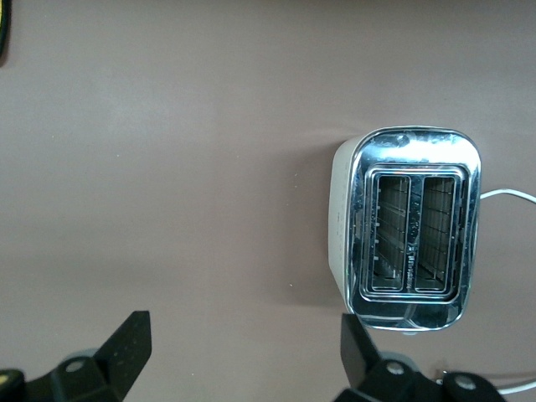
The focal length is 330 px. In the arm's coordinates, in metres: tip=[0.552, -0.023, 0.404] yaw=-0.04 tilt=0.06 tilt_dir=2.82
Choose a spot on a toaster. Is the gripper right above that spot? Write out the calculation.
Toaster: pixel (406, 230)
Going straight down, the gripper lands at: (274, 213)
Gap right in the image ≈ 0.168 m
Gap up in the image ≈ 0.000 m
Image right, in the arm's axes = (cos(yaw), sin(yaw)) = (cos(-0.04), sin(-0.04)) = (0.999, -0.040)
Image up, in the arm's axes = (-sin(yaw), cos(yaw)) = (0.040, 0.999)
Move = gap right × image right + gap up × image up = 0.168 × (0.999, -0.040) + 0.000 × (0.040, 0.999) = (0.168, -0.007) m
Goal = tip + move = (0.552, -0.023) + (0.168, -0.007) = (0.720, -0.030) m
Length of the move = √(0.168² + (-0.007)²) = 0.168 m
Lined up (within 0.02 m)? 0.168 ≥ 0.02, so no
